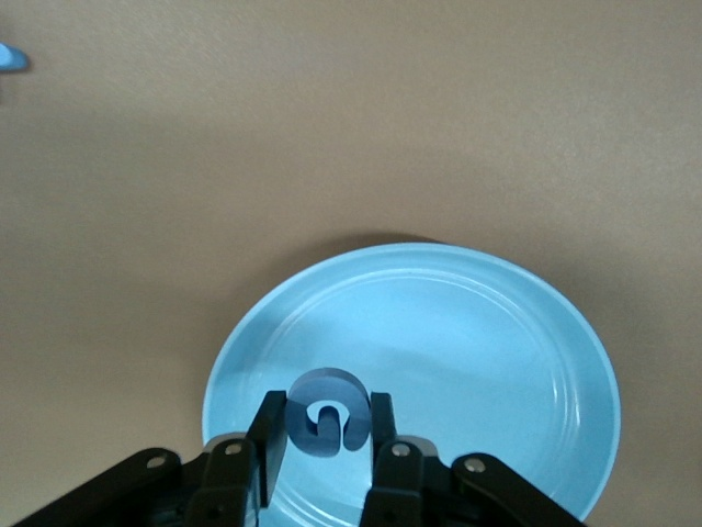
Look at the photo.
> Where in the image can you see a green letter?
Not in the image
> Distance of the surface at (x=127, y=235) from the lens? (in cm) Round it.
21 cm
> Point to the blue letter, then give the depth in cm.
(x=326, y=412), 15 cm
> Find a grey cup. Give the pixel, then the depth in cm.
Can't see any grey cup
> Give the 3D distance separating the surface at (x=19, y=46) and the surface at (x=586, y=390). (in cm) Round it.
30 cm
